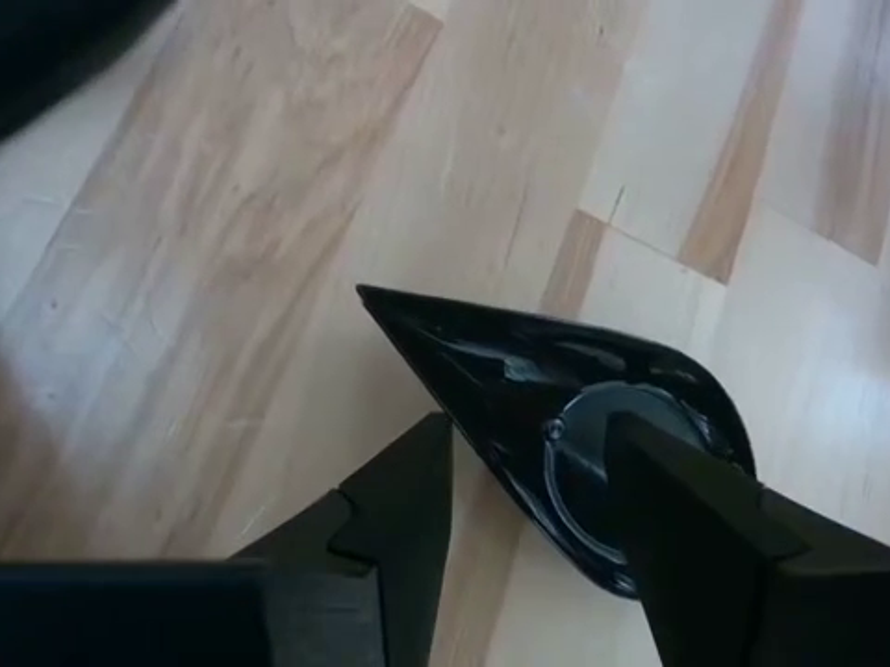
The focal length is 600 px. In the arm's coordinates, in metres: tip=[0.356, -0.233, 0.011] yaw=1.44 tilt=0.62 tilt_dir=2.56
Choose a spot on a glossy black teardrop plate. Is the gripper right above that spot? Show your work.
Glossy black teardrop plate: pixel (531, 377)
Where the gripper would land: (534, 444)
Error right in the image: about -0.001 m
Error up in the image: about 0.013 m
Image right, in the arm's axes = (cos(yaw), sin(yaw)) = (cos(1.44), sin(1.44)) = (0.130, 0.991)
Image up, in the arm's axes = (-sin(yaw), cos(yaw)) = (-0.991, 0.130)
Move = error right * image right + error up * image up = -0.001 * (0.130, 0.991) + 0.013 * (-0.991, 0.130) = (-0.013, 0.001) m
New position = tip + move = (0.356, -0.233) + (-0.013, 0.001) = (0.343, -0.232) m
Length of the move = sqrt((-0.013)^2 + 0.001^2) = 0.013 m
Lined up (within 0.02 m)? 0.013 < 0.02, so yes
